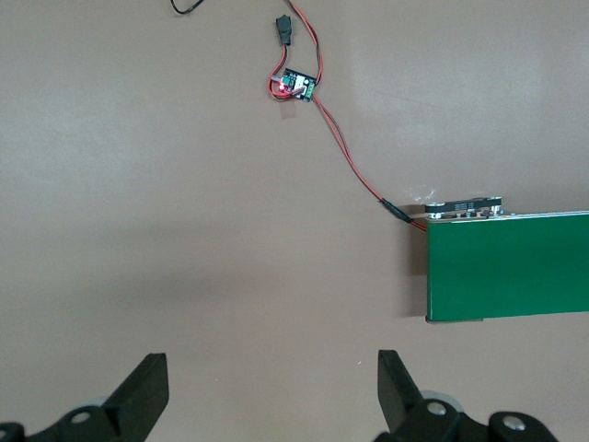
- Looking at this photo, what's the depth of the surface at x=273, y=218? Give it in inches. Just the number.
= 22.4
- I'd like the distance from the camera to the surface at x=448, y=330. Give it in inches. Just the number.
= 23.7
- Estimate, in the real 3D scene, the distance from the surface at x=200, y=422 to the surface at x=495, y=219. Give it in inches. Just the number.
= 23.4
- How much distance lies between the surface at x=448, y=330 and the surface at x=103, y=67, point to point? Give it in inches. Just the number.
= 27.1
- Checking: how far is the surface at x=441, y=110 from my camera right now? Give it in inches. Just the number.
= 21.2
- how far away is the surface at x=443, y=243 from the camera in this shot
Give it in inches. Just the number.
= 19.9
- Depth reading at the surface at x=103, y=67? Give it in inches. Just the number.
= 20.7
